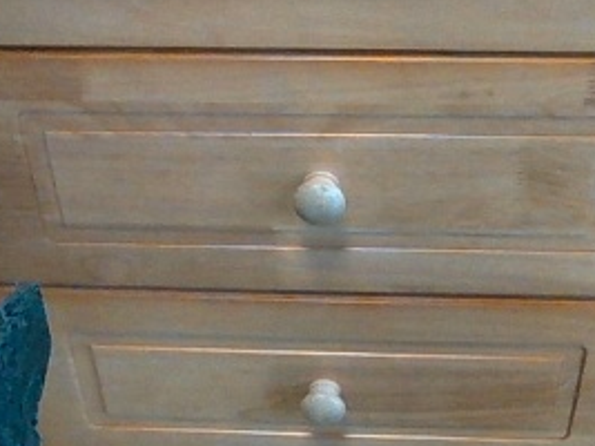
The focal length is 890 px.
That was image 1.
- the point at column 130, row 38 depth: 40.2 cm
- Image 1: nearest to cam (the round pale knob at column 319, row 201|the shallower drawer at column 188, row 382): the round pale knob
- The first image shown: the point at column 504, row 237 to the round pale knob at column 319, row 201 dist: 10.2 cm
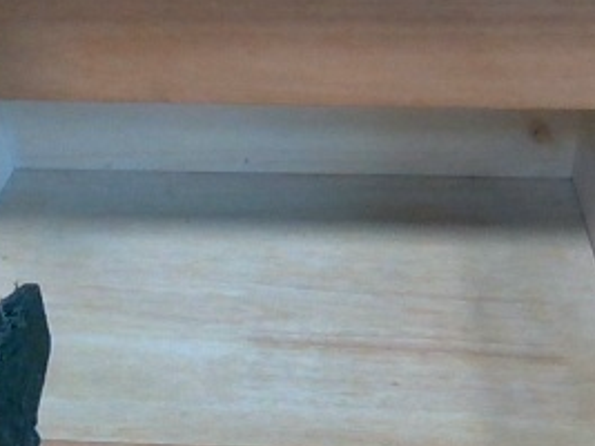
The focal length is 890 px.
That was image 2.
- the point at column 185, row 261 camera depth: 46.8 cm
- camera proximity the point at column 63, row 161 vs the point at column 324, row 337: the point at column 324, row 337
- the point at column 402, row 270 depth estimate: 45.9 cm
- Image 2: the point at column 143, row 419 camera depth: 39.4 cm
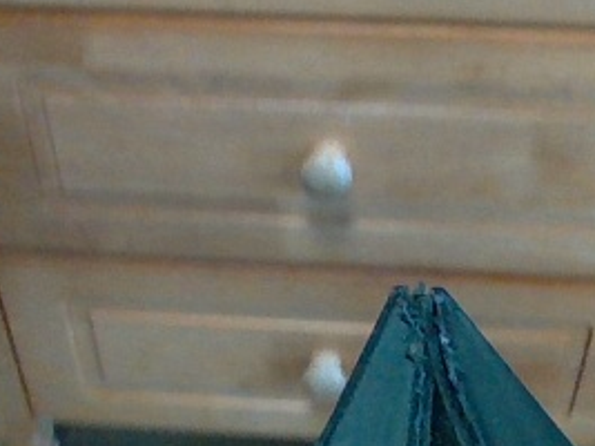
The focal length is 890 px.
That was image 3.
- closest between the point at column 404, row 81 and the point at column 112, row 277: the point at column 404, row 81
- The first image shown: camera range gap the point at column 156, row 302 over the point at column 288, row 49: 10.5 cm
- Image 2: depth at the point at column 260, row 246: 47.6 cm
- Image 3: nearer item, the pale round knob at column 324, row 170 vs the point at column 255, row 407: the pale round knob at column 324, row 170
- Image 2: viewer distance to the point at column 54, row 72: 38.6 cm
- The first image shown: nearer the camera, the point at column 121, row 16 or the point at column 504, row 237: the point at column 121, row 16
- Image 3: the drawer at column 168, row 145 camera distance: 43.7 cm
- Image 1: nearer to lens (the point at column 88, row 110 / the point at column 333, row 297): the point at column 88, row 110
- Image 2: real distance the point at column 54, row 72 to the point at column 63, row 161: 15.1 cm
